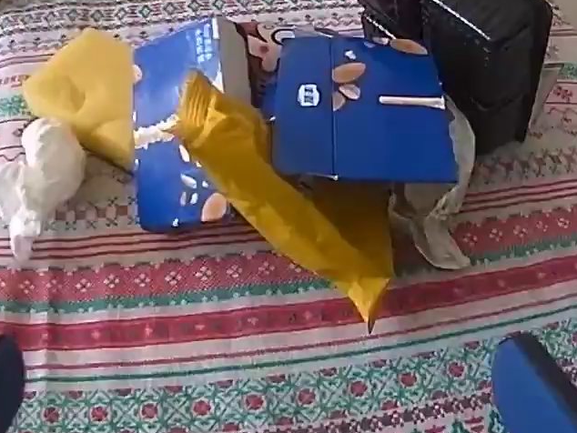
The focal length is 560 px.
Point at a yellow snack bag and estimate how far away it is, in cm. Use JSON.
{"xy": [338, 236], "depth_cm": 20.6}
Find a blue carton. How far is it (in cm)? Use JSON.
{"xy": [359, 108], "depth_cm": 22.2}
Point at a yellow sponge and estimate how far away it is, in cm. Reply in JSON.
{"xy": [80, 87], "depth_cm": 29.3}
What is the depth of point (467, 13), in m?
0.220
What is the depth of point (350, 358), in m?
0.227
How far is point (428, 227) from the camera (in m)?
0.243
